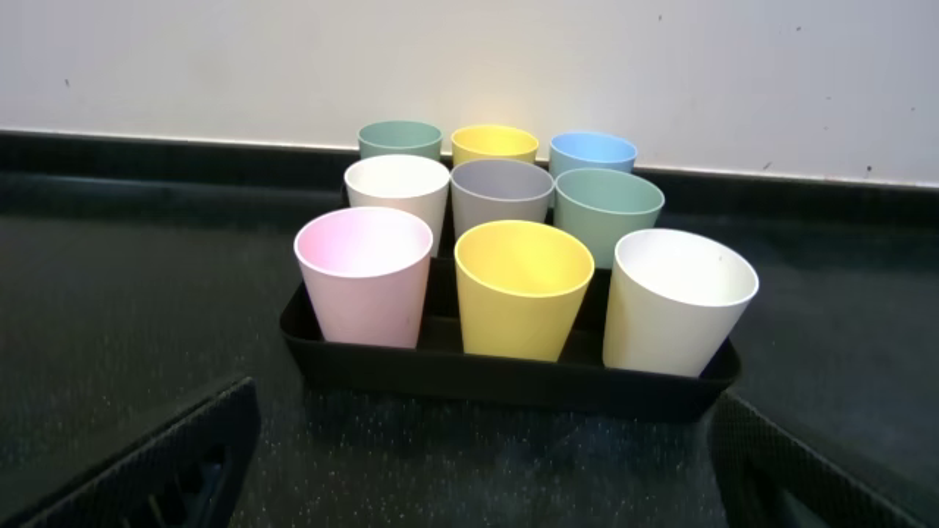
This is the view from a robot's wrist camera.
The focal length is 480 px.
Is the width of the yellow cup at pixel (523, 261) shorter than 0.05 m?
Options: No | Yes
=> No
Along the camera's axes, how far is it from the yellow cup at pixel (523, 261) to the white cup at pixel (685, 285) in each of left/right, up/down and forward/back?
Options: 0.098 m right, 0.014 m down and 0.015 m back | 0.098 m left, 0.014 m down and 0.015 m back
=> 0.098 m right, 0.014 m down and 0.015 m back
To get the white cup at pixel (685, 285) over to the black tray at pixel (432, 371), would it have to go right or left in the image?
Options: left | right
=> left
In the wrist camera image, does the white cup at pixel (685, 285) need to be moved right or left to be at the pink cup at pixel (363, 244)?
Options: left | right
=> left
